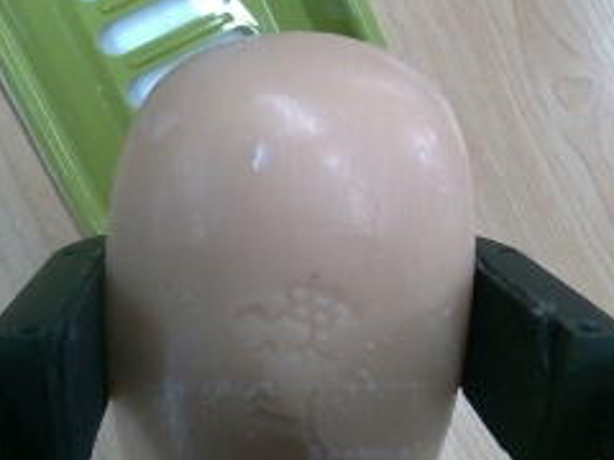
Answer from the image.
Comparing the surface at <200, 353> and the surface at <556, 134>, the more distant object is the surface at <556, 134>.
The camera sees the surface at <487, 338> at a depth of 0.087 meters.
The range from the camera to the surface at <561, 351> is 0.073 meters.
